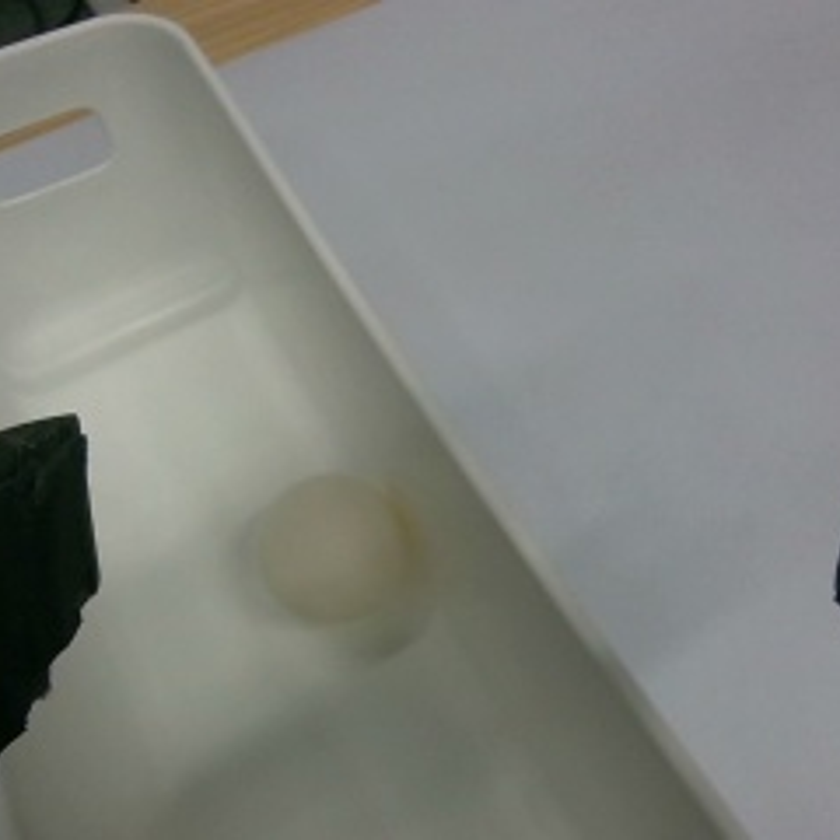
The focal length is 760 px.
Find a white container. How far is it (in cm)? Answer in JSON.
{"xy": [131, 295], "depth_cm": 27.1}
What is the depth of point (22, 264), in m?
0.245
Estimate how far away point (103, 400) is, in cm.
25.7
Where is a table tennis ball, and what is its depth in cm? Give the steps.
Location: (337, 551)
Edges: (309, 480), (356, 619)
Size in pixels = sqrt((356 - 309)**2 + (619 - 480)**2) = 147 px
True size ~ 4.5 cm
Depth = focal length * true size / size in pixels = 760 * 4.5 / 147 = 23.3 cm
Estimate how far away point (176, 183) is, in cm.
24.8
